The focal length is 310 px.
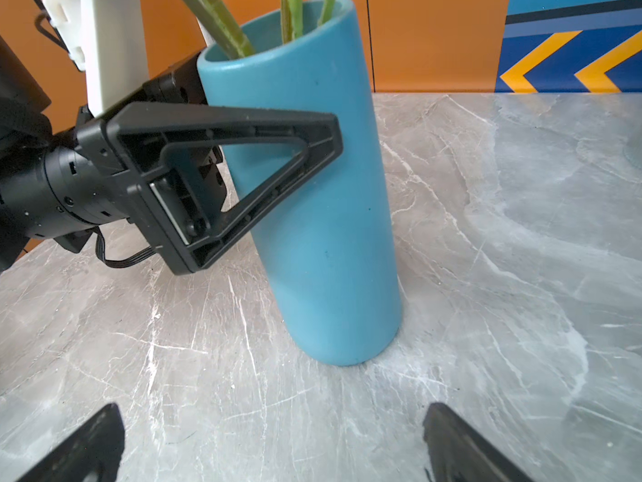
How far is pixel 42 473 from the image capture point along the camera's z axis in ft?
0.190

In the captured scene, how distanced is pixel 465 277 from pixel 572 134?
22.7cm

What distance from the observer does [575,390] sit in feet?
0.716

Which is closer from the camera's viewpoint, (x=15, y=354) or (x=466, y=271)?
(x=466, y=271)

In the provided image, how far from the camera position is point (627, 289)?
257 mm

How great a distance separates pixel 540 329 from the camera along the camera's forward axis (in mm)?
247

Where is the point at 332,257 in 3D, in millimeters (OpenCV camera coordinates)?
(5, 8, 169)

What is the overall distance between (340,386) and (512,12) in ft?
1.651

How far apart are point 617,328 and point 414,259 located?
136 mm

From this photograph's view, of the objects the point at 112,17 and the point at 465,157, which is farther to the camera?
the point at 465,157

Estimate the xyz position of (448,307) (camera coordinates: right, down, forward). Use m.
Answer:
(0.102, 0.051, 0.271)

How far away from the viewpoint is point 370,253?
181 millimetres

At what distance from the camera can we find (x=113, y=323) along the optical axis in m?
0.331

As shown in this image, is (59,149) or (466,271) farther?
(466,271)

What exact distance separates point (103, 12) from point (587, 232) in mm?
368

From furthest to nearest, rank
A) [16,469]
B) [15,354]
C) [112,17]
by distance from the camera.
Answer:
1. [15,354]
2. [16,469]
3. [112,17]

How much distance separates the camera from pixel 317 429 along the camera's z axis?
224 mm

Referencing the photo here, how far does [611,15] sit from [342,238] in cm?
47.4

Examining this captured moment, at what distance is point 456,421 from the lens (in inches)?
3.39

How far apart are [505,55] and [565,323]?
39.9 centimetres

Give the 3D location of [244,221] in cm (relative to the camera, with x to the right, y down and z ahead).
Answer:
(-3.4, -0.8, 12.8)

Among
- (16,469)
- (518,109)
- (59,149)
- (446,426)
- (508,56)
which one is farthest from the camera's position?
(508,56)

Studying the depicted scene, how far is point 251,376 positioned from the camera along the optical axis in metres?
0.259
